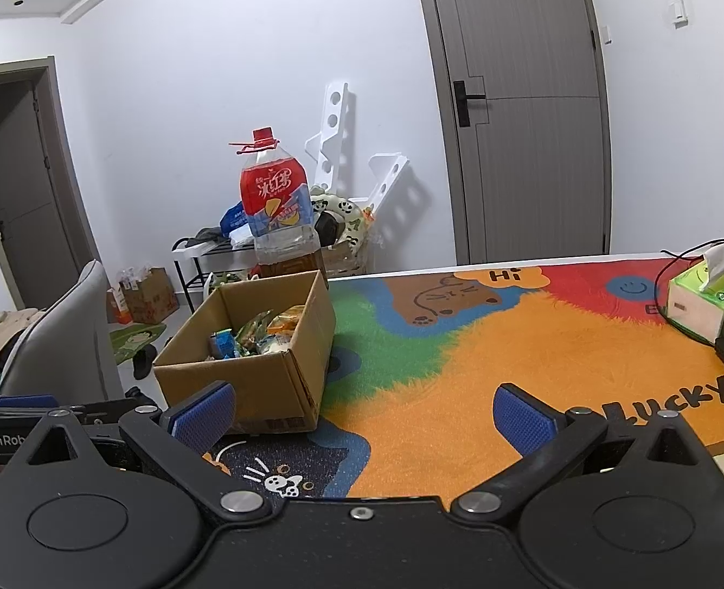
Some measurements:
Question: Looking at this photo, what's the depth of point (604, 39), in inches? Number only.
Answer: 54.2

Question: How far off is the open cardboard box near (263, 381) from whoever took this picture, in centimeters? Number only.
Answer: 35.7

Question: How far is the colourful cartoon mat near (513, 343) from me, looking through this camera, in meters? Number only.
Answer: 0.473

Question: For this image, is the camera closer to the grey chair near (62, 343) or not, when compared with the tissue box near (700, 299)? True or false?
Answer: False.

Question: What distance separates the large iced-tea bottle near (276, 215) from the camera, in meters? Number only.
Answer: 0.593

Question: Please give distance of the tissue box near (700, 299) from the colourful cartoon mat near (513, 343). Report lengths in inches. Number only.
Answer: 10.0

